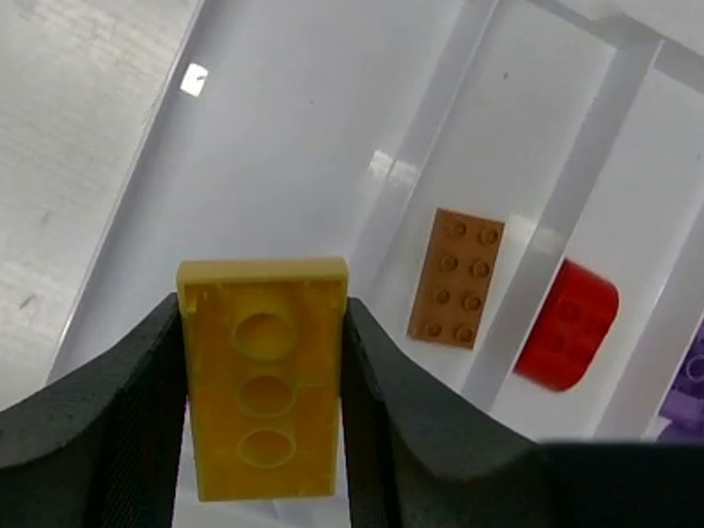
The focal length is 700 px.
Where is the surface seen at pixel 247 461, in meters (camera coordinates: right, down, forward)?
(-0.023, 0.043, 0.152)

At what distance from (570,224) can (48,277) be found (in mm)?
240

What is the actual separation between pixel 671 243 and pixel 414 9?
17.8 centimetres

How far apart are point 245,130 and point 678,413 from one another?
0.26 metres

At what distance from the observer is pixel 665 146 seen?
0.35 metres

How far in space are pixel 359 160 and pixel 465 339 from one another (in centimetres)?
9.9

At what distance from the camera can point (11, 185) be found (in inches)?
11.34

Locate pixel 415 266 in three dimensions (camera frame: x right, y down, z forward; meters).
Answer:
(0.030, 0.001, 0.335)

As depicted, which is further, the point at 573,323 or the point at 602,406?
the point at 602,406

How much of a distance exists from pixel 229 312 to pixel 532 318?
229mm

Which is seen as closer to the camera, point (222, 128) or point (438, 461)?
point (438, 461)

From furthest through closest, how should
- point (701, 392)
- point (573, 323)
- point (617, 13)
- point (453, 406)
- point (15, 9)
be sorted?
point (701, 392)
point (573, 323)
point (617, 13)
point (15, 9)
point (453, 406)

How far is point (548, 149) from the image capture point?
0.34 m

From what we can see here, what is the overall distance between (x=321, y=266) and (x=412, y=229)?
199mm

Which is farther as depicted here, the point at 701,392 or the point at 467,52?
the point at 701,392

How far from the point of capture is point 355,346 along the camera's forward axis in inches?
4.57

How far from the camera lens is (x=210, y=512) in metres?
0.34

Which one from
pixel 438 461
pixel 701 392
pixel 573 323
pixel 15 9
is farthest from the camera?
pixel 701 392

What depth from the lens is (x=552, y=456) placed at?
3.8 cm

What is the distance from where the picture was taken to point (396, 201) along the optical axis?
1.069ft

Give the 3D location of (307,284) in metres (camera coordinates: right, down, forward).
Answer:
(-0.009, 0.004, 0.133)

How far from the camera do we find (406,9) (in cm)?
31.1

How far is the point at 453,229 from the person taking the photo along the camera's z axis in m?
0.32
